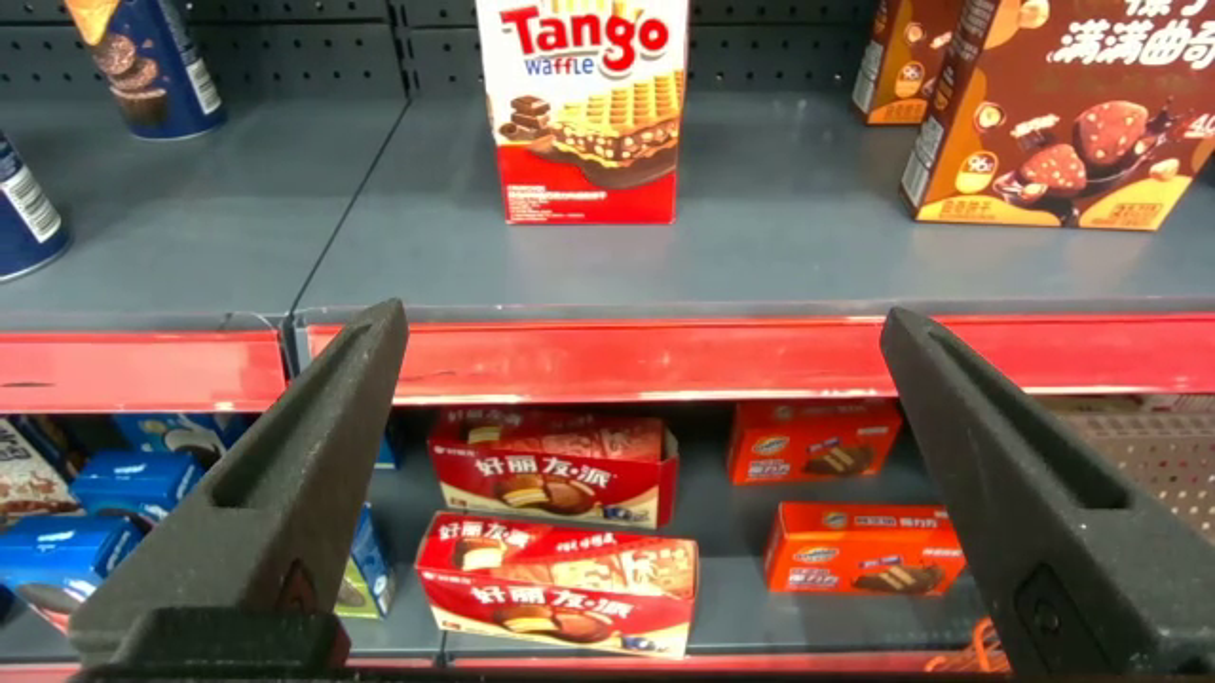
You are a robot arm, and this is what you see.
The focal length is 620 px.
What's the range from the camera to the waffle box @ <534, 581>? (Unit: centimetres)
approx. 53.1 centimetres
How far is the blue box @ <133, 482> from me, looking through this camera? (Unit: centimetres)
approx. 58.0 centimetres
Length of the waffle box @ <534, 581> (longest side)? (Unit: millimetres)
approx. 244 millimetres
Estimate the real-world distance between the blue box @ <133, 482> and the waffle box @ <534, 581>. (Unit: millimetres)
approx. 396 millimetres
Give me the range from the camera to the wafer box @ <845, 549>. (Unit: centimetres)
approx. 58.3 centimetres
